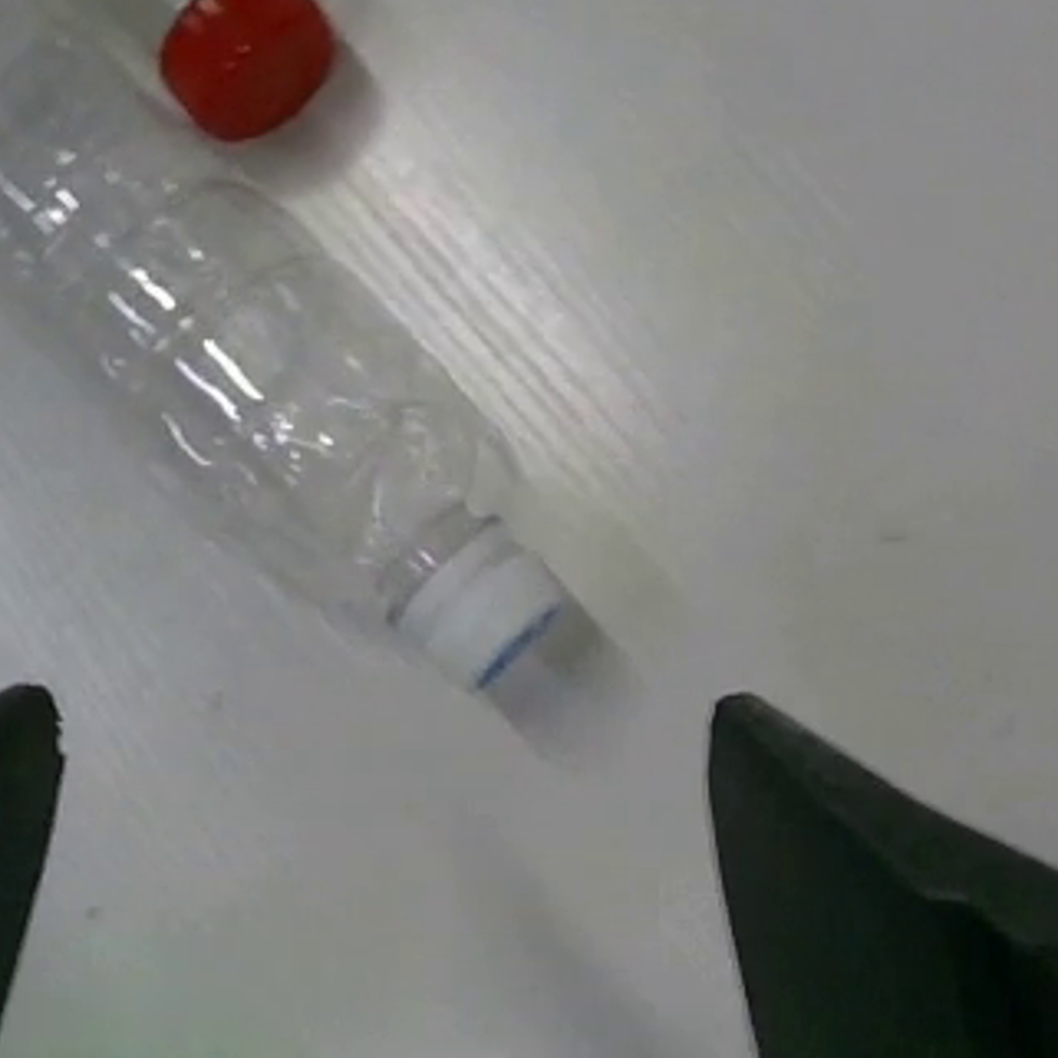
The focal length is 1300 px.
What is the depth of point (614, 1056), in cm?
29.0
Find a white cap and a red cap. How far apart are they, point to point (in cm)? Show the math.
White cap: at (489, 604), depth ≈ 25.9 cm
Red cap: at (248, 51), depth ≈ 28.9 cm
Offset across the image ≈ 13.4 cm
Depth offset = 28.9 − 25.9 = 3.0 cm
Straight-line distance = √(offset across the image² + depth offset²) = √(13.4² + 3.0²) = 13.7 cm
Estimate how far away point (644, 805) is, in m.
0.292
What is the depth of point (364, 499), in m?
0.274
